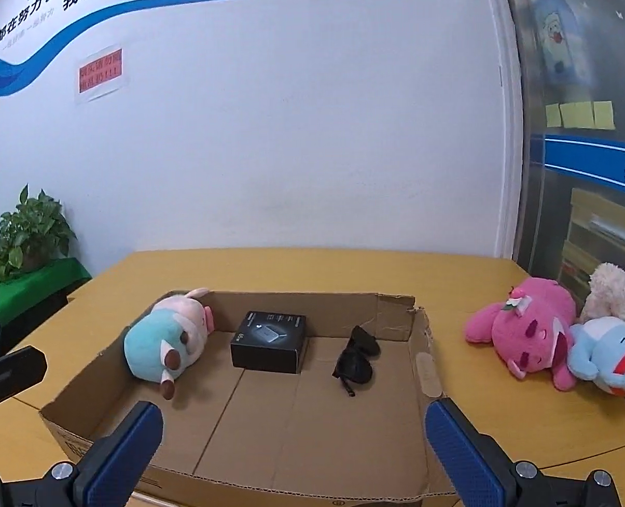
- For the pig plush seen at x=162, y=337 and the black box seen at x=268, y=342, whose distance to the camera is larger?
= black box
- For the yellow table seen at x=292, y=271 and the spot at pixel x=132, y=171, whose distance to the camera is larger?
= spot at pixel x=132, y=171
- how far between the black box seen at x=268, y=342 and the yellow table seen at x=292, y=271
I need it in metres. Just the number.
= 0.386
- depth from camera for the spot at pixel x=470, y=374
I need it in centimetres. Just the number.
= 42.1
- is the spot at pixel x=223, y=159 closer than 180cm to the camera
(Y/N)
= Y
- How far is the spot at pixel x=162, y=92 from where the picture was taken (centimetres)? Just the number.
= 89.0
